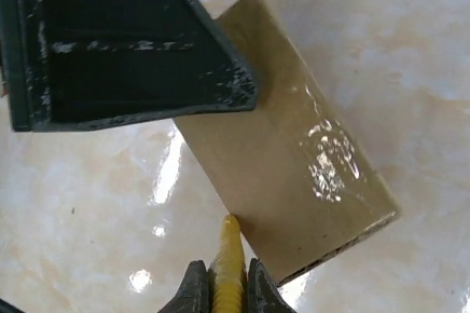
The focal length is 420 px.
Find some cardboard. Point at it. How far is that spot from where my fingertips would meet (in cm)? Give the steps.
Where the fingertips would meet: at (234, 271), depth ≈ 14.9 cm
Cardboard: at (286, 169), depth ≈ 17.4 cm
Forward = object depth - fingertip depth = 17.4 - 14.9 = 2.5 cm
Right of the fingertips ≈ 2.1 cm
Down from the fingertips ≈ -3.8 cm
Total distance = sqrt(forward^2 + right^2 + down^2) = sqrt(2.5^2 + 2.1^2 + (-3.8)^2) = 5.0 cm
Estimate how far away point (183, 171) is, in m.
0.300
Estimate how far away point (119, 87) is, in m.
0.132
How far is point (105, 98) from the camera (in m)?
0.131
